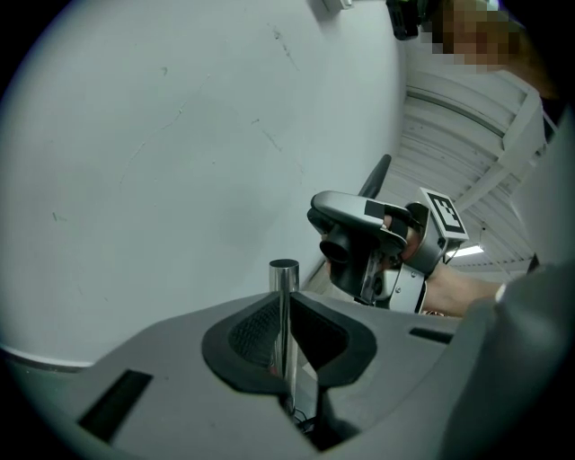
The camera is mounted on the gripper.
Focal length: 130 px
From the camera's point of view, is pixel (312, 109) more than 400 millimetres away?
No
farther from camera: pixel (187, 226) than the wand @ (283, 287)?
Yes
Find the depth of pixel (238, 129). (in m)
Around 0.188 metres
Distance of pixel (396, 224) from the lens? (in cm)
Around 11.8 centimetres
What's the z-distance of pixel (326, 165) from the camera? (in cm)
Around 42.4 centimetres
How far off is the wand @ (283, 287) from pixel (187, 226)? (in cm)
Around 21.1 centimetres
